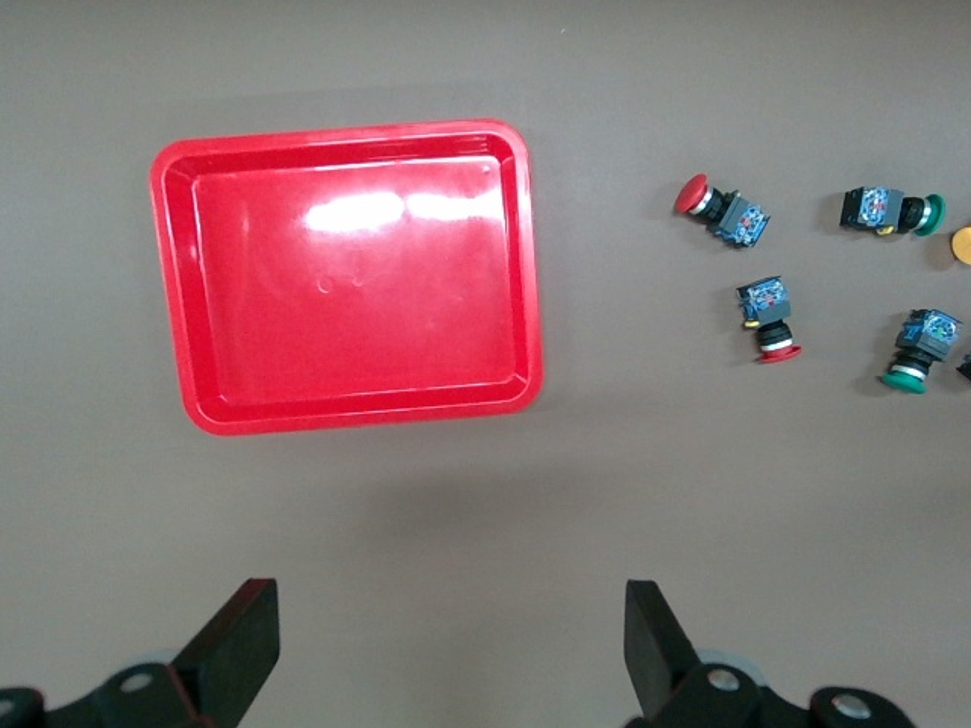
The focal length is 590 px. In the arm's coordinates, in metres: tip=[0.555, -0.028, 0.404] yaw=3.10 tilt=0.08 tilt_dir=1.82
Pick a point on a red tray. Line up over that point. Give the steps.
Red tray: at (349, 273)
Spot straight below the gripper: (469, 364)
Offset right in the picture ≈ -0.111 m
Offset up in the picture ≈ 0.088 m
Picture right, in the arm's axes = (cos(yaw), sin(yaw)) = (cos(3.10), sin(3.10)) = (-0.999, 0.042)
Picture up, in the arm's axes = (-sin(yaw), cos(yaw)) = (-0.042, -0.999)
Move = offset right * picture right + offset up * picture up = -0.111 * (-0.999, 0.042) + 0.088 * (-0.042, -0.999) = (0.107, -0.093) m
Goal = tip + move = (0.555, -0.028) + (0.107, -0.093) = (0.662, -0.121) m
Distance to move = sqrt(0.107^2 + (-0.093)^2) = 0.142 m
Lined up before the move (within 0.02 m)? 0.142 >= 0.02, so no
